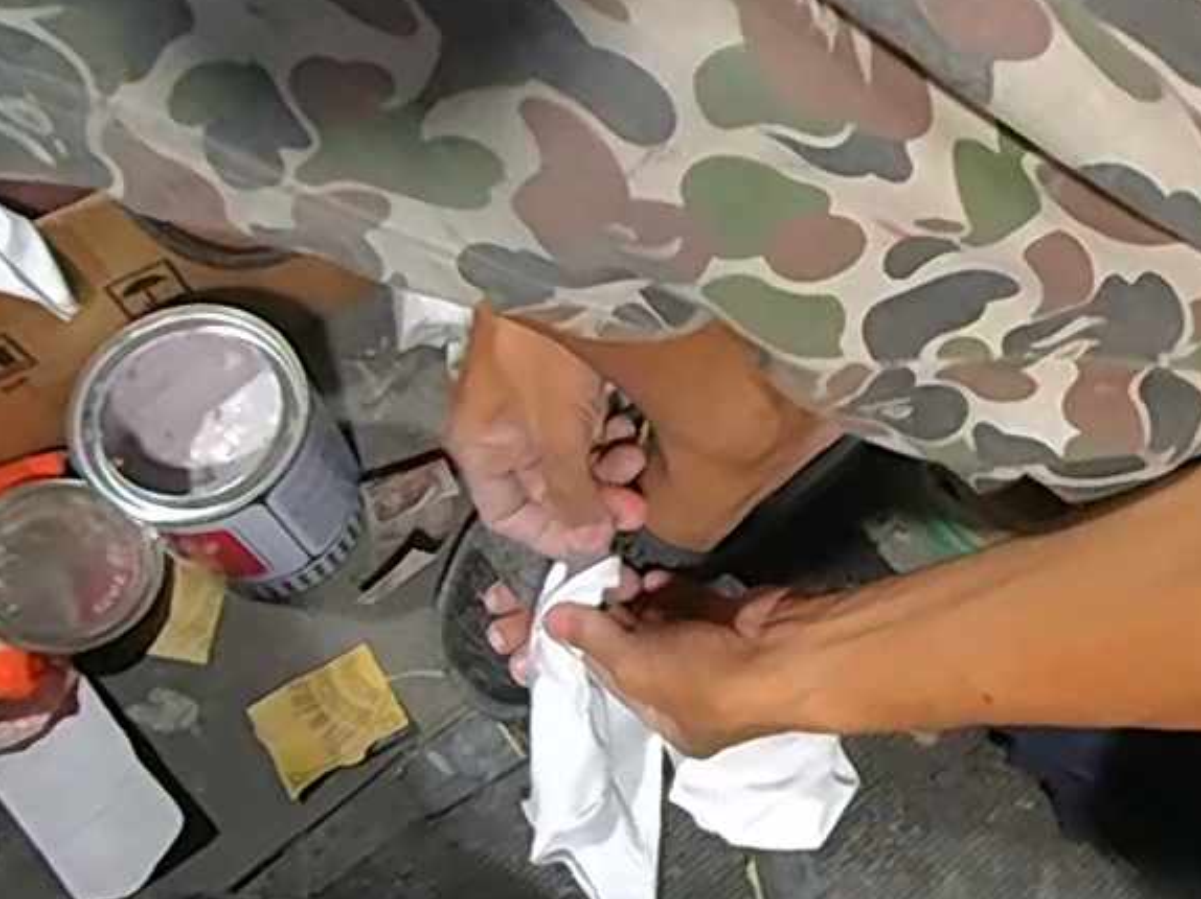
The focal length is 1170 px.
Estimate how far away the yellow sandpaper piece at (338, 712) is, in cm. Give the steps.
Opposite edges: (268, 755), (391, 685)
Physical size ≈ 7.3 cm
Apparent size = √((391 − 268)² + (755 − 685)²) = 142 px
Depth = focal length × physical size ÷ apparent size = 1170 × 7.3 ÷ 142 = 60.1 cm
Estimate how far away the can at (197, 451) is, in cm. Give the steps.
Opposite edges: (103, 344), (356, 545)
Physical size ≈ 16.0 cm
Apparent size = √((356 − 103)² + (545 − 344)²) = 323 px
Depth = focal length × physical size ÷ apparent size = 1170 × 16.0 ÷ 323 = 58.0 cm
